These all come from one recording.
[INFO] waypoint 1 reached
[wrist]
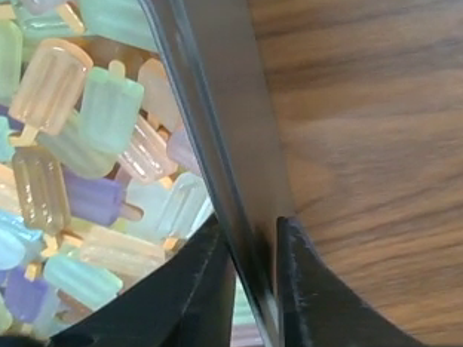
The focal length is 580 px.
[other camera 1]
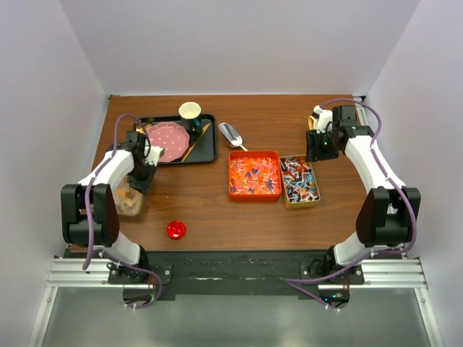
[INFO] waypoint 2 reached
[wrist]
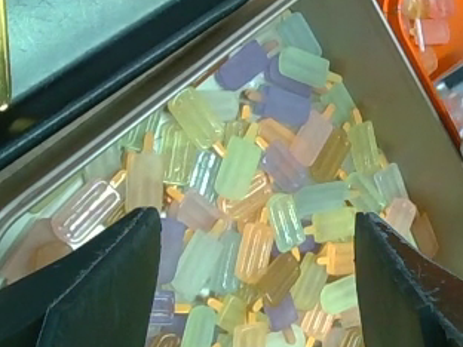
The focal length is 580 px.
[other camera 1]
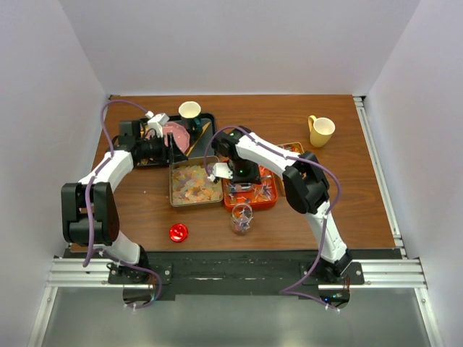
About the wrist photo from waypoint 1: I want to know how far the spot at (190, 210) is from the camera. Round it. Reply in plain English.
18 cm from the camera.
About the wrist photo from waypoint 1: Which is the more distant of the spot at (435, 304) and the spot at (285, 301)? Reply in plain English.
The spot at (435, 304).
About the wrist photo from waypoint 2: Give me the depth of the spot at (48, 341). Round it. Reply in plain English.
Approximately 8 cm.
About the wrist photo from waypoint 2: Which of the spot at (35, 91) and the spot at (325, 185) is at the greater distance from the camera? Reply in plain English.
The spot at (325, 185), by depth.
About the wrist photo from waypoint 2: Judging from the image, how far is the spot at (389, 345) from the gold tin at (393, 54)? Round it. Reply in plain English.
About 18 cm apart.
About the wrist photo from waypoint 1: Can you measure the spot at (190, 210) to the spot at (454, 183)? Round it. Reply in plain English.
Best guess: 8 cm.
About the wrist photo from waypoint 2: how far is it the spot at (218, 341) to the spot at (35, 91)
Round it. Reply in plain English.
Looks like 13 cm.
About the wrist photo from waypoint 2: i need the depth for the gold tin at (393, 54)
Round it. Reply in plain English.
It's roughly 26 cm from the lens.
